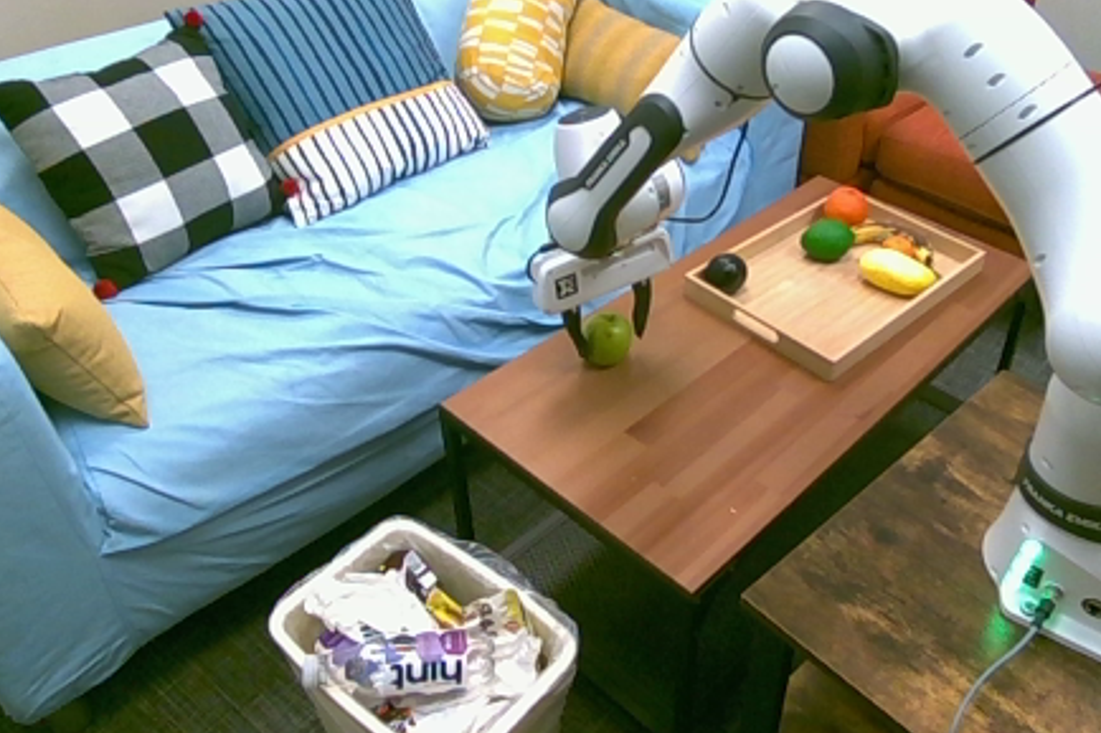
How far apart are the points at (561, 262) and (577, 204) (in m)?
0.182
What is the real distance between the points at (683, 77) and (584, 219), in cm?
20.5
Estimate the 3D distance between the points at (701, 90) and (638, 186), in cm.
12.9
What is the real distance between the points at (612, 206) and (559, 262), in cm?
21.3
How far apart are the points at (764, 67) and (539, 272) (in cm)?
45.5
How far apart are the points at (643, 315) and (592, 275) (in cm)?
12.0
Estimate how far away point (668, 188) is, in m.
1.189
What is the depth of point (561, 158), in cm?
123.4
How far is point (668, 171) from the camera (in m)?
1.191
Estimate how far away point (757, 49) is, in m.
0.950
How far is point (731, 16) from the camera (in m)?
0.952
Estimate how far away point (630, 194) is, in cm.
108.1
